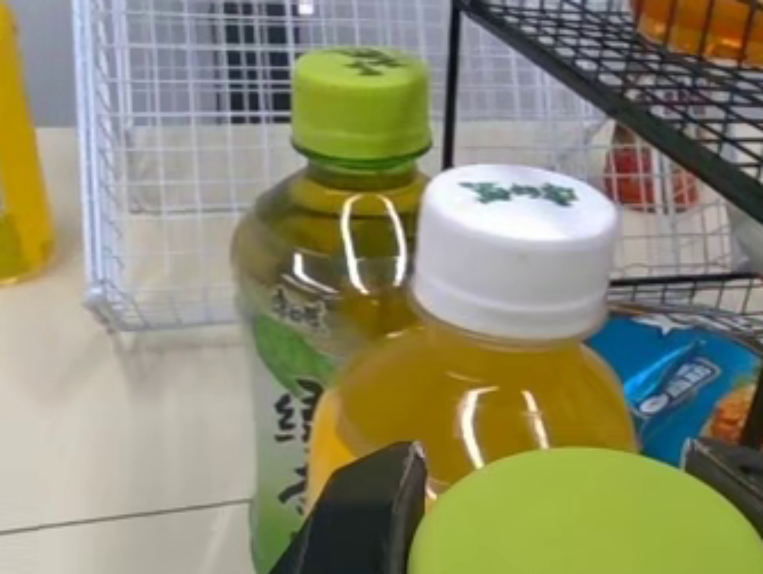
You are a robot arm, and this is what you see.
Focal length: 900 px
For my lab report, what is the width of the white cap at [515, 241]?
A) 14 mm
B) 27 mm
B)
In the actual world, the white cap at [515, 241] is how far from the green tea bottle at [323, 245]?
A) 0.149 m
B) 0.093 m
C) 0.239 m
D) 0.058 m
B)
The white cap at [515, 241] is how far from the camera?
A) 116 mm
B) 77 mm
A)
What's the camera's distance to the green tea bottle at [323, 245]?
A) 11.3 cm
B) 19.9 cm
B)
